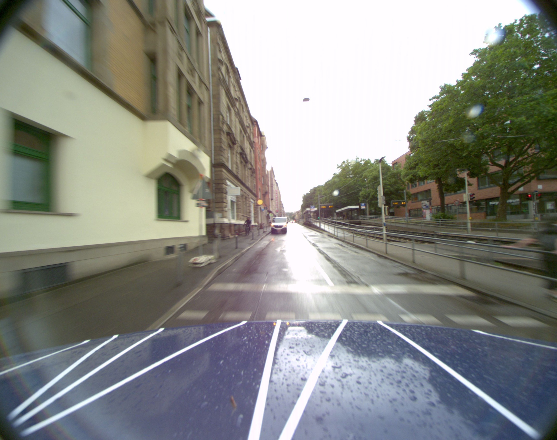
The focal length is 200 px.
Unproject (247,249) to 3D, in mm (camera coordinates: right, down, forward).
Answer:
(-1735, 1487, 10631)

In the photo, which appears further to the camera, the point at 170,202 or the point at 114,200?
the point at 170,202

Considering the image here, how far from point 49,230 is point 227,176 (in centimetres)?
1205

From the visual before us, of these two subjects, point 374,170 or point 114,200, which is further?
point 374,170

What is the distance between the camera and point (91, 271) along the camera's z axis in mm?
4653

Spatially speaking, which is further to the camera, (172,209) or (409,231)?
(409,231)

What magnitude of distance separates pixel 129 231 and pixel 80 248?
1436mm

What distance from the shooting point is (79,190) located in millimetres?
4503

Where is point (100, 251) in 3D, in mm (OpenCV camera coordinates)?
(-4535, 733, 4946)

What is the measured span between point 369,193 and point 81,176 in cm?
4387

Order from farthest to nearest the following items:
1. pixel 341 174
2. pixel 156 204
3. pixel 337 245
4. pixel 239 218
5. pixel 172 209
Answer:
pixel 341 174 → pixel 239 218 → pixel 337 245 → pixel 172 209 → pixel 156 204

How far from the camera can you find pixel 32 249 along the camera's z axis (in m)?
3.69

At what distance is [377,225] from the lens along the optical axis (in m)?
29.3

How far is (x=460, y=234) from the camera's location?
16251mm

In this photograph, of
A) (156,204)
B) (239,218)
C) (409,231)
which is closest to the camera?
(156,204)

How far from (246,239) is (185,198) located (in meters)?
7.07

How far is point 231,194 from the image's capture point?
48.0ft

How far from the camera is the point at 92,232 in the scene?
15.7 ft

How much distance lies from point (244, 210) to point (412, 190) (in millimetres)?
45457

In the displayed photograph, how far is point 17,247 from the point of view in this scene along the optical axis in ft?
11.4

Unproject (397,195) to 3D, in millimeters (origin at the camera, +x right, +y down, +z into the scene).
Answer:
(23620, -5318, 39139)

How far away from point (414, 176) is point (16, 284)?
3162 centimetres

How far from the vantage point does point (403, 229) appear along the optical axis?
884 inches
